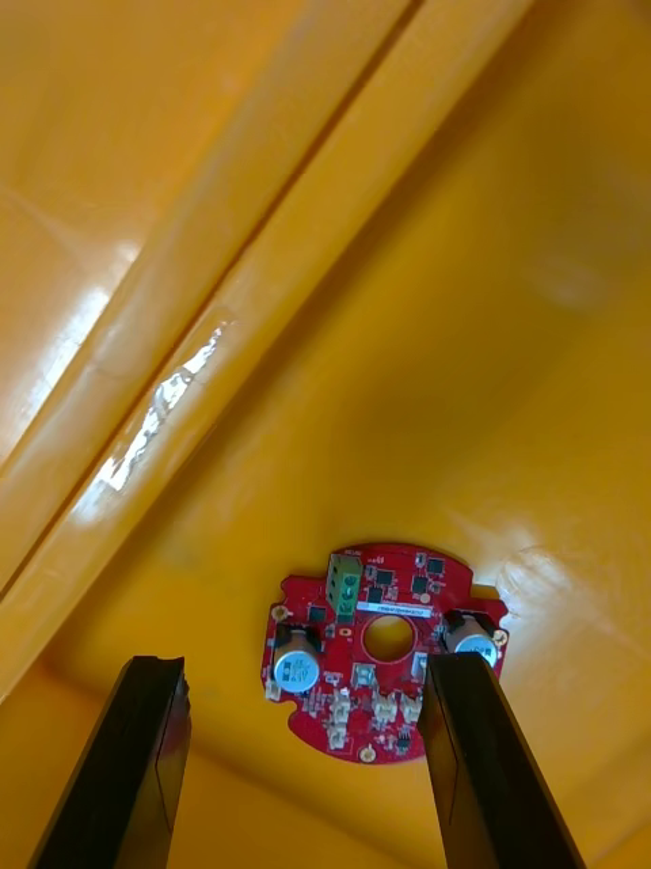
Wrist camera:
The span of the silver-topped capacitor at 294,666 from edge to edge is 0.015 m.
